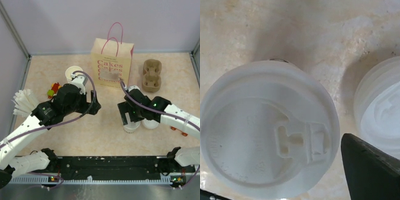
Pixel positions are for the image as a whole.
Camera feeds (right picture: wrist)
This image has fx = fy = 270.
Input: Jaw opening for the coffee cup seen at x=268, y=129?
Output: Approx. 8.5cm.
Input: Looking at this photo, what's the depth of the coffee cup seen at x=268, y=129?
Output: Approx. 15.4cm.
